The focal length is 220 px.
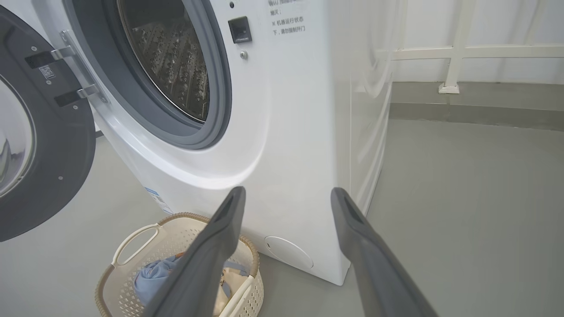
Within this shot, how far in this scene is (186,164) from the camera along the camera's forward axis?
45.2 centimetres

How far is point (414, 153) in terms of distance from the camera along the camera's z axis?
75.1 cm

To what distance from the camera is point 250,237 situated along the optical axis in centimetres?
49.0

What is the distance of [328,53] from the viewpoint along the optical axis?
0.586 feet

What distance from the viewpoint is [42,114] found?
0.378m

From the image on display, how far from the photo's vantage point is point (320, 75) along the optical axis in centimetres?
19.1

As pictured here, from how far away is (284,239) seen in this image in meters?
0.416

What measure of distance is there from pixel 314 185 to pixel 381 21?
256mm

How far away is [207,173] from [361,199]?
1.047ft

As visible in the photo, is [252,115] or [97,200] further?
[97,200]

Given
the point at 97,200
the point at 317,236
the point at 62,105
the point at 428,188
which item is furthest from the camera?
the point at 97,200

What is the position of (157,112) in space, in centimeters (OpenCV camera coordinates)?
(-26.3, -13.4, 45.2)

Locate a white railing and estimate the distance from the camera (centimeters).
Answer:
(453, 53), 82.7 centimeters

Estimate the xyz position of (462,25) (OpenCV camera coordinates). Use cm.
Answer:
(67.2, -56.2, 76.6)

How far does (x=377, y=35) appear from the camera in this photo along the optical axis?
0.973 ft

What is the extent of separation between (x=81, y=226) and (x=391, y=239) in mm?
1058

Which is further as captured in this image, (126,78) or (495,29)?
(495,29)

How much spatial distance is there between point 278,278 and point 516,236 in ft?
1.793
